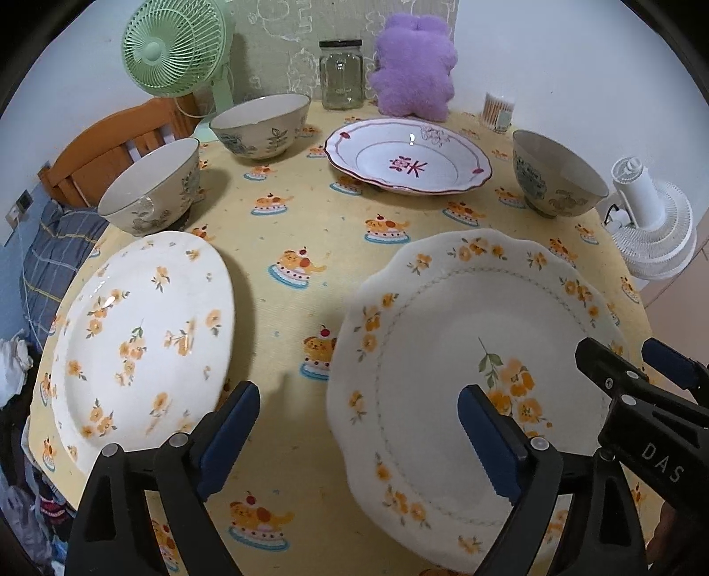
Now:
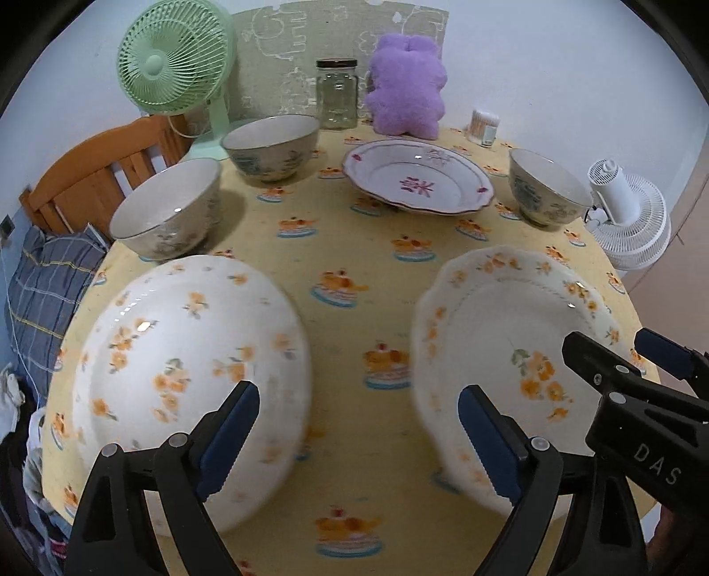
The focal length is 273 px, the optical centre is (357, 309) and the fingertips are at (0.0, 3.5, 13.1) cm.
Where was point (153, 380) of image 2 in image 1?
[119, 347]
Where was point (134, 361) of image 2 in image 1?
[107, 328]
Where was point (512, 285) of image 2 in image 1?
[492, 276]
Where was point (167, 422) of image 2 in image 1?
[123, 385]
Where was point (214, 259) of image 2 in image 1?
[178, 235]
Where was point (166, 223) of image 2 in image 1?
[141, 200]
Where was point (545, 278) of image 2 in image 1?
[537, 272]
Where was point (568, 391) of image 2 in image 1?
[547, 411]
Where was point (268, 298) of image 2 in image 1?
[212, 274]
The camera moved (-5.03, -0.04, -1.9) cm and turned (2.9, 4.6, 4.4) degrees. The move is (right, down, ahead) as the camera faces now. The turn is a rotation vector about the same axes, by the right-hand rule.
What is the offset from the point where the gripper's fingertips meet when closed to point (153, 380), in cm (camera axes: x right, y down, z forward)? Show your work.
Match in image 1: (119, 347)
Lens distortion: too large to triangulate
Estimated depth: about 16.1 cm
Right of the camera: about -15.7 cm
Down from the camera: about 5.5 cm
Offset = (right, down, depth) - fingertips = (-15.7, 5.5, 16.1) - (0.0, 3.5, 13.1) = (-15.7, 2.0, 3.0) cm
Would closing now pinch that exact spot? no
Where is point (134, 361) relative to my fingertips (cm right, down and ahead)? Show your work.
Match in image 1: (107, 328)
Lens distortion: too large to triangulate
Estimated depth: about 16.4 cm
Right of the camera: about -18.1 cm
Down from the camera: about 4.2 cm
Offset = (right, down, depth) - fingertips = (-18.1, 4.2, 16.4) - (0.0, 3.5, 13.1) = (-18.1, 0.7, 3.3) cm
Would closing now pinch that exact spot? no
